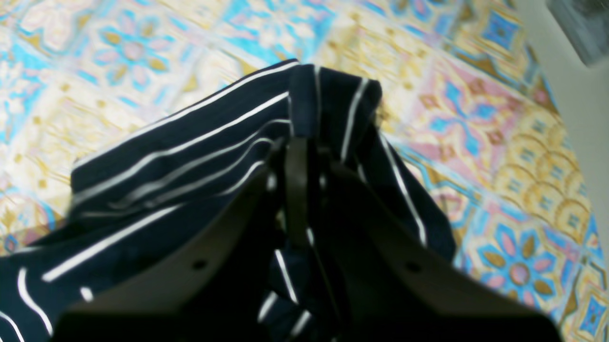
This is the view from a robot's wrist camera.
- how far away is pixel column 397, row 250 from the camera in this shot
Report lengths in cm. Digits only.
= 6.1
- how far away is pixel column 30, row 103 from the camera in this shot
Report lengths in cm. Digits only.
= 19.9
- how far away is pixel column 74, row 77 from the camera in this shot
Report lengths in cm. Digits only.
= 20.3
